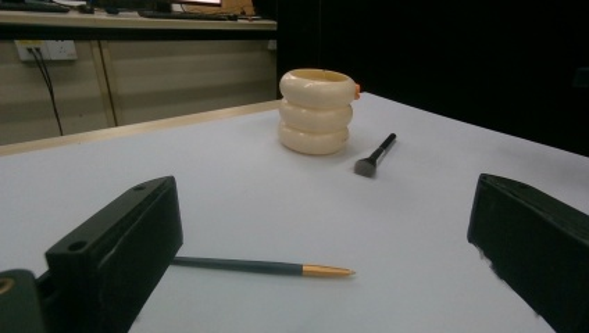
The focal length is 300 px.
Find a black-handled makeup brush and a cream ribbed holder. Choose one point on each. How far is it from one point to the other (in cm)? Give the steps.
Black-handled makeup brush: pixel (364, 167), depth ≈ 36.8 cm
Cream ribbed holder: pixel (320, 92), depth ≈ 36.4 cm
Offset in the image plane ≈ 10.6 cm
Depth offset = 36.8 - 36.4 = 0.4 cm
Straight-line distance = √(offset in the image plane² + depth offset²) = √(10.6² + 0.4²) = 10.6 cm
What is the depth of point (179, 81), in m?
1.54
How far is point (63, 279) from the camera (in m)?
0.05
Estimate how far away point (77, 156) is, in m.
0.35
